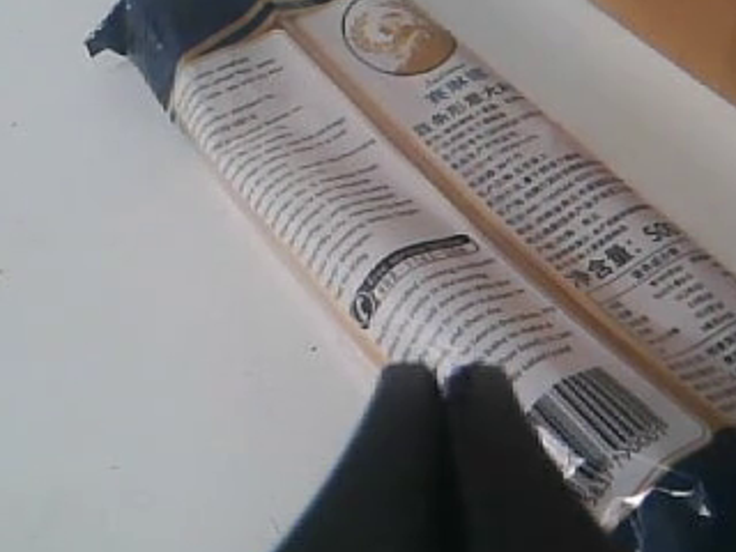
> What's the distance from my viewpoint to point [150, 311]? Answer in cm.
31.6
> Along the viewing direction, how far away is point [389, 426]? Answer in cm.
10.2
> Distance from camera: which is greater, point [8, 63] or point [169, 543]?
point [8, 63]
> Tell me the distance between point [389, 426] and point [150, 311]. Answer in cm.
22.3
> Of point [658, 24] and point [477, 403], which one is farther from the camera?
point [658, 24]
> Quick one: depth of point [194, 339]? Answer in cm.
30.7
